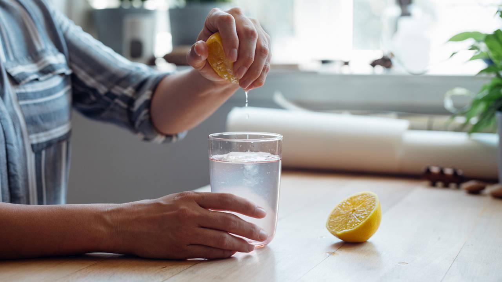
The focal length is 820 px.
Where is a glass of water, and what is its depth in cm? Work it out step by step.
Position in the image: (249, 172)
Endpoints: (232, 132), (273, 237)
Size in pixels = √((273 − 232)² + (237 − 132)²) = 113 px
True size ≈ 11.8 cm
Depth = focal length × true size ÷ size in pixels = 820 × 11.8 ÷ 113 = 85.6 cm
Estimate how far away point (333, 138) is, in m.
1.225
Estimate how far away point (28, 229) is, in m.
0.824
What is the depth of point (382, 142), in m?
1.211
